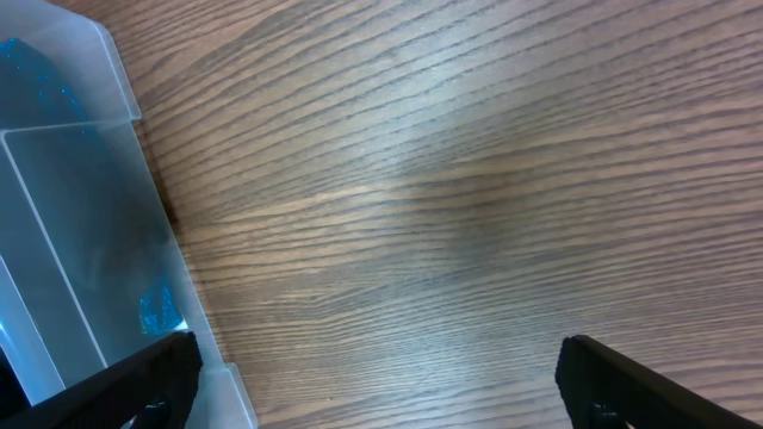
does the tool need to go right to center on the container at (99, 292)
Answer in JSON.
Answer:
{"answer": false}
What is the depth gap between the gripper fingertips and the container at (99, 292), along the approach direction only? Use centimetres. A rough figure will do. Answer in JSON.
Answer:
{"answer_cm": 12}
